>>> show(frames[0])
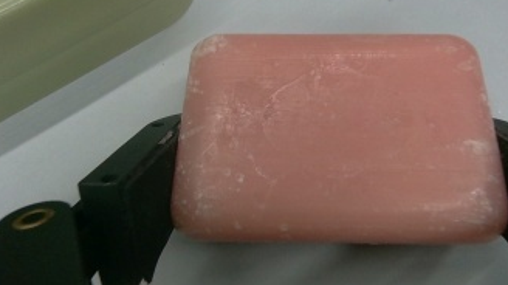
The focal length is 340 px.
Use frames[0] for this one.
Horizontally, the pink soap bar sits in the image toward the right.
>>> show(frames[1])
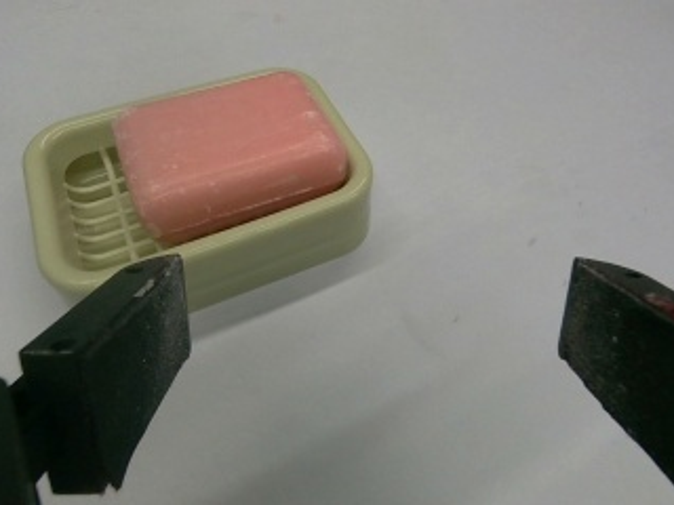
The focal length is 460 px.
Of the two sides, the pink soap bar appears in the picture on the left.
